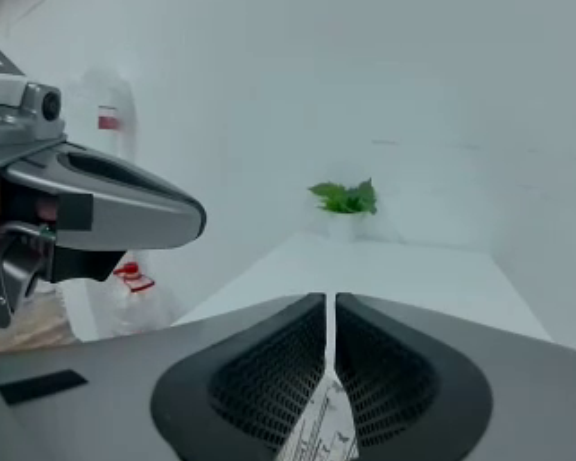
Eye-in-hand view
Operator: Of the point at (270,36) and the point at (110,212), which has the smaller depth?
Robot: The point at (110,212) is nearer.
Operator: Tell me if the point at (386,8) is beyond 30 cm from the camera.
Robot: yes
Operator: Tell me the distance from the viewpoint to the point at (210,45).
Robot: The depth is 86.1 cm.
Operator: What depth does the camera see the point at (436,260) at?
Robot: About 66.2 cm.
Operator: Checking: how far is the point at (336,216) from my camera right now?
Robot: The camera is 75.8 cm from the point at (336,216).
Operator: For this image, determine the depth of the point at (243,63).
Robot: 82.5 cm from the camera.
